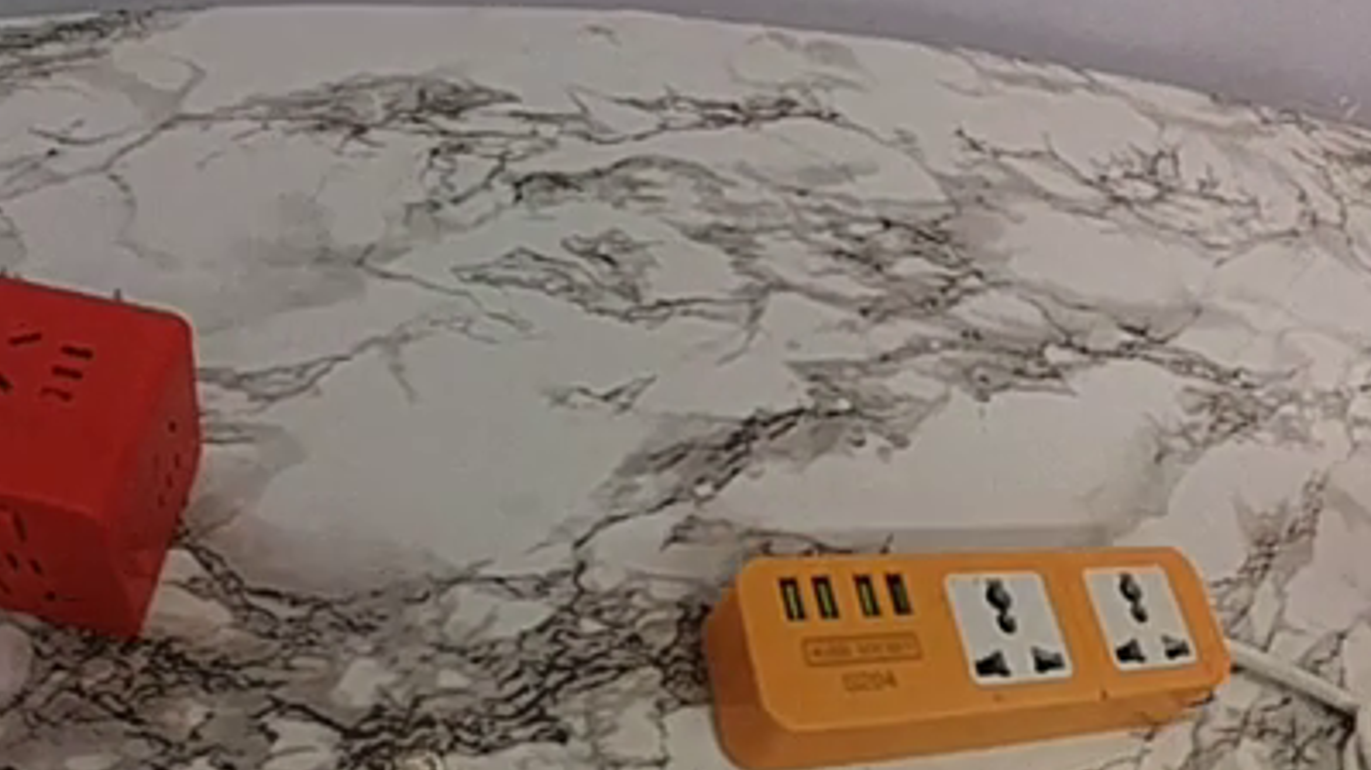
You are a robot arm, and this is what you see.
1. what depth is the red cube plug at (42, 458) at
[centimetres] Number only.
21.8
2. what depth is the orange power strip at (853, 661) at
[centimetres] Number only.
29.5
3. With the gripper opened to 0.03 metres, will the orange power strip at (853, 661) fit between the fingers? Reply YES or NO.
NO
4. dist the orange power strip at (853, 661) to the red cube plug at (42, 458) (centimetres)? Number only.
20.1
